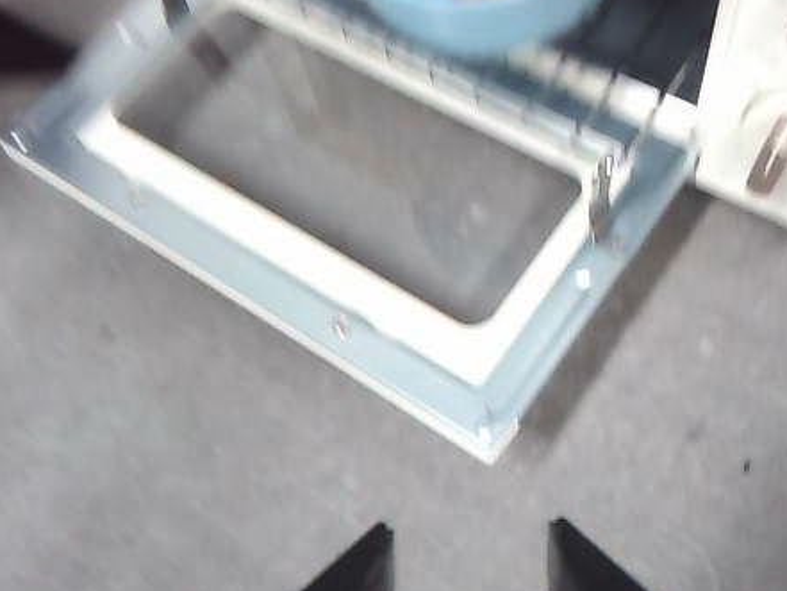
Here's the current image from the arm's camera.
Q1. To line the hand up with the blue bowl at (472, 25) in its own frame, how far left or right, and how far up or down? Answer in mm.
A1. right 1 mm and up 78 mm

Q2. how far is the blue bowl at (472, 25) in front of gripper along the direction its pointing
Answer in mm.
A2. 218 mm

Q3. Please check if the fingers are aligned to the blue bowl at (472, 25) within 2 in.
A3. no

